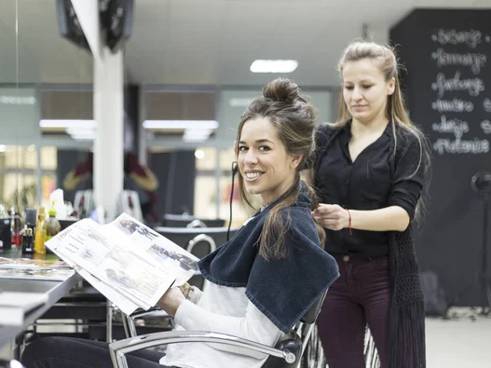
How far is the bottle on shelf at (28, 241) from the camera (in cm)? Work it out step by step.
Endpoints: (27, 226), (27, 254)
Actual size ~ 9.7 cm
Size in the image = 254 - 226 = 28 px
Focal length ~ 600 px
Distance = focal length * actual size / size in the image = 600 * 9.7 / 28 = 207.9 cm
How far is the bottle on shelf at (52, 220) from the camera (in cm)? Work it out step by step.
Endpoints: (51, 201), (54, 235)
Actual size ~ 12.4 cm
Size in the image = sqrt((54 - 51)**2 + (235 - 201)**2) = 34 px
Distance = focal length * actual size / size in the image = 600 * 12.4 / 34 = 218.8 cm
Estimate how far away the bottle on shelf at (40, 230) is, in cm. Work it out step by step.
Endpoints: (41, 206), (39, 255)
Actual size ~ 17.1 cm
Size in the image = sqrt((41 - 39)**2 + (255 - 206)**2) = 49 px
Distance = focal length * actual size / size in the image = 600 * 17.1 / 49 = 209.4 cm
